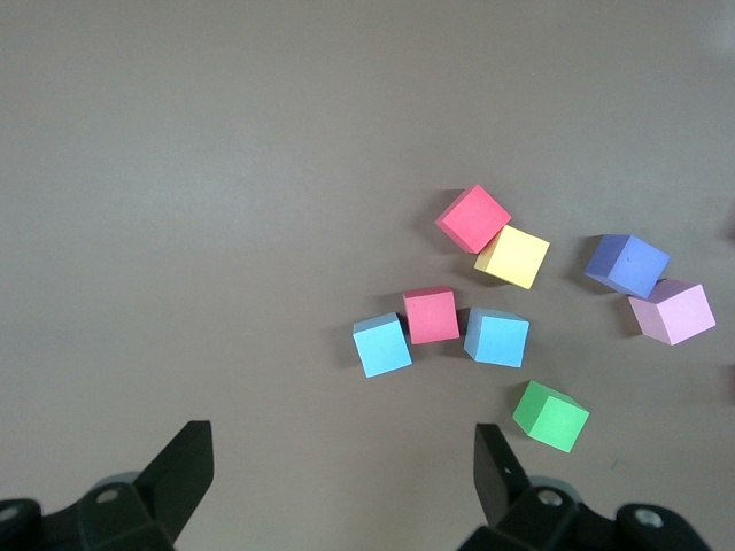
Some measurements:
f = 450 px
Question: Does the yellow block at 511,257 lie to the right of the gripper in the frame?
A) Yes
B) No
Answer: A) Yes

Question: Name the horizontal direction in the image that the pink block at 473,218 should be moved to align with the gripper.
A) left
B) right
Answer: A) left

Question: Which vertical image direction gets the gripper lined up with the pink block at 473,218?
A) down
B) up
Answer: B) up

